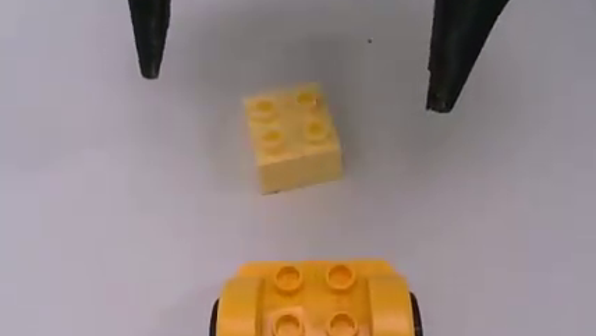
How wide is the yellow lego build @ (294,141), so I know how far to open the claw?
Somewhere near 3.2 cm.

